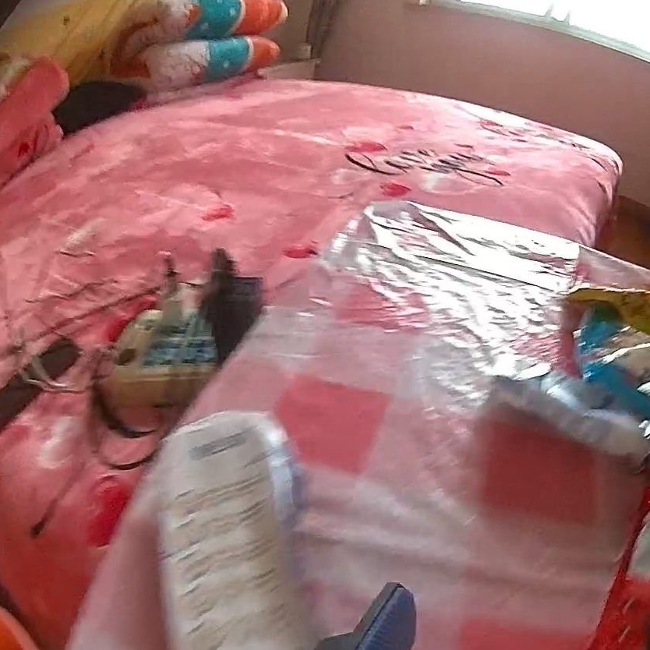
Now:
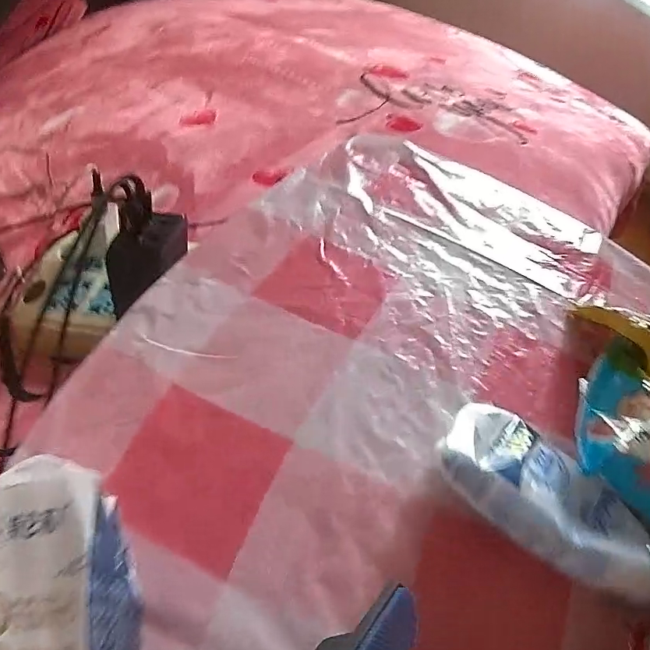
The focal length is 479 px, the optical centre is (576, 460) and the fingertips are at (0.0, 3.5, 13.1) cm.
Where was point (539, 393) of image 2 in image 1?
[552, 352]
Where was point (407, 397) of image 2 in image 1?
[461, 364]
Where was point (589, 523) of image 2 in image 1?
[597, 408]
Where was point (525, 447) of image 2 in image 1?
[545, 371]
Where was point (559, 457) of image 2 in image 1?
[571, 378]
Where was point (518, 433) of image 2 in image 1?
[539, 365]
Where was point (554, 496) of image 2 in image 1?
[571, 396]
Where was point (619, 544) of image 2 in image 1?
[618, 417]
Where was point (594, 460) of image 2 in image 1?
[592, 371]
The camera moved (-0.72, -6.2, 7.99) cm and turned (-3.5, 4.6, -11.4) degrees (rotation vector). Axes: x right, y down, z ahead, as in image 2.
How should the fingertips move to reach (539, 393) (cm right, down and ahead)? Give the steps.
Match in image 1: (552, 352)
Lens distortion: small
Without the rotation = (552, 352) rotated by (3.5, -4.6, 11.4) degrees = (538, 314)
Disparity in y = 314 - 393 = -79 px
Pixels from centre = 314 - 460 = -146 px
Depth = (focal length * move down - pixels from centre * move ahead) / disparity = (479 * (-6.2) - (-146) * 7.99) / (-79) = (-2969.8 - (-1166.54)) / (-79) = -1803.26 / (-79) = 22.8 cm
Right of the camera = (x - centre x) * depth / focal length = (539 - 576) * 22.8 / 479 = -1.8 cm
Down from the camera = (y - centre y) * depth / focal length = (393 - 460) * 22.8 / 479 = -3.2 cm
Offset = (right, down, depth) - fingertips = (-1.8, -3.2, 22.8) - (0.0, 3.5, 13.1) = (-1.8, -6.7, 9.7) cm
Is that point where the fingertips would close? no
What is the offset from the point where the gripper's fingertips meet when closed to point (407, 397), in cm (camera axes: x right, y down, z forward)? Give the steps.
Match in image 1: (461, 364)
Lens distortion: small
Without the rotation = (461, 364) rotated by (3.5, -4.6, 11.4) degrees = (443, 305)
Disparity in y = 305 - 397 = -92 px
Pixels from centre = 305 - 460 = -155 px
Depth = (focal length * move down - pixels from centre * move ahead) / disparity = (479 * (-6.2) - (-155) * 7.99) / (-92) = (-2969.8 - (-1238.45)) / (-92) = -1731.35 / (-92) = 18.8 cm
Right of the camera ~ -7.0 cm
Down from the camera ~ -2.6 cm
Offset = (right, down, depth) - fingertips = (-7.0, -2.6, 18.8) - (0.0, 3.5, 13.1) = (-7.0, -6.1, 5.7) cm
Is that point where the fingertips would close? no
